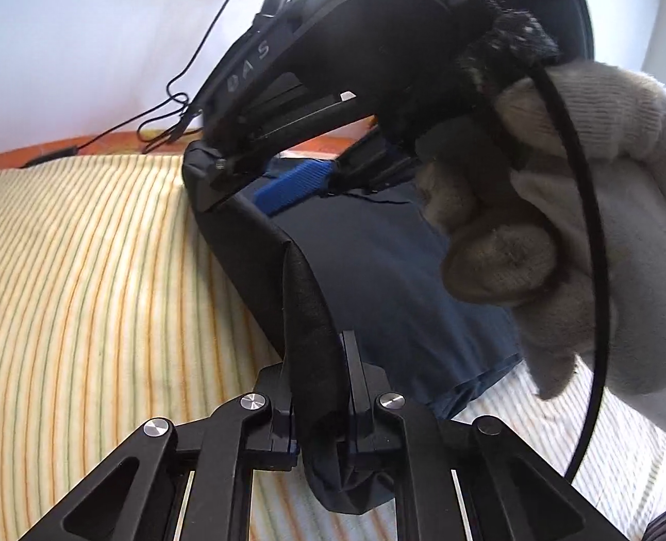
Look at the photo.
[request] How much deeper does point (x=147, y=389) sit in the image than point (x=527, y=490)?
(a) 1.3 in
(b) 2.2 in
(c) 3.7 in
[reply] c
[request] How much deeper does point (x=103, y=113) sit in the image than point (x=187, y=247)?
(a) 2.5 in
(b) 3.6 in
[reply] b
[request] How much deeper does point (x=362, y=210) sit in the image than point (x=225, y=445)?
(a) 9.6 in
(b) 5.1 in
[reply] a
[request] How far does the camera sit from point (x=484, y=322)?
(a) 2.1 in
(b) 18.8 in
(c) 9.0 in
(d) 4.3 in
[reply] c
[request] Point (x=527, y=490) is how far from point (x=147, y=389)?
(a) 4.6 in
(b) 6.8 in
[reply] b
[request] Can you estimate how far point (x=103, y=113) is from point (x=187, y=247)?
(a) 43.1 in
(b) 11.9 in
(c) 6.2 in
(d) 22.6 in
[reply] b
